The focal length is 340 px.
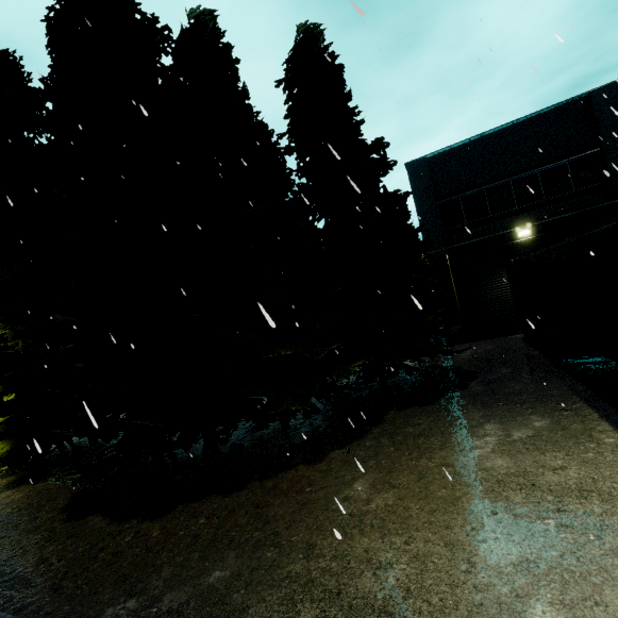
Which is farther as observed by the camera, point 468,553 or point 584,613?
point 468,553

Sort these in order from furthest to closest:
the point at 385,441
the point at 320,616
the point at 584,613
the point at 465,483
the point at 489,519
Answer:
the point at 385,441 > the point at 465,483 > the point at 489,519 > the point at 320,616 > the point at 584,613

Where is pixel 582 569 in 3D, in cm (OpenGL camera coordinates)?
(282, -271, -352)

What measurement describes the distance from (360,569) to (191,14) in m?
15.2

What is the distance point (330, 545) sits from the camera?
184 inches

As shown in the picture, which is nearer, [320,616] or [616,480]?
[320,616]

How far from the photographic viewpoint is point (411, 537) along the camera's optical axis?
449cm

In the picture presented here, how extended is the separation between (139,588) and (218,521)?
153 centimetres

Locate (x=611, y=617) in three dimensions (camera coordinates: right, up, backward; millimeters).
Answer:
(2654, -2727, -2991)

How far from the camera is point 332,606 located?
3.65 m

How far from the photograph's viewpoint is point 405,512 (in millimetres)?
5056

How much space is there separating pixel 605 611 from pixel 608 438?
3814 millimetres

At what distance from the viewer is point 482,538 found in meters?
4.22

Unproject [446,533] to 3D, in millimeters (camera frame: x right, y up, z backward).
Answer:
(1800, -2972, -4436)

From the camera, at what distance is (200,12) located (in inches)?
437

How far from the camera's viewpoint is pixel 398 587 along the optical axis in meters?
3.73

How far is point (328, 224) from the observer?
1371 cm

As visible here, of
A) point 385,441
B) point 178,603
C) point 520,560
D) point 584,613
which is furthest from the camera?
point 385,441

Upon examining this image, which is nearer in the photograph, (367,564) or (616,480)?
(367,564)

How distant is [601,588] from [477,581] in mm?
1087

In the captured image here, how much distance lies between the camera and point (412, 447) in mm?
7212

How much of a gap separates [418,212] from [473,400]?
1236 centimetres

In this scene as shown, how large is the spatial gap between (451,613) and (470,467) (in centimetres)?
298
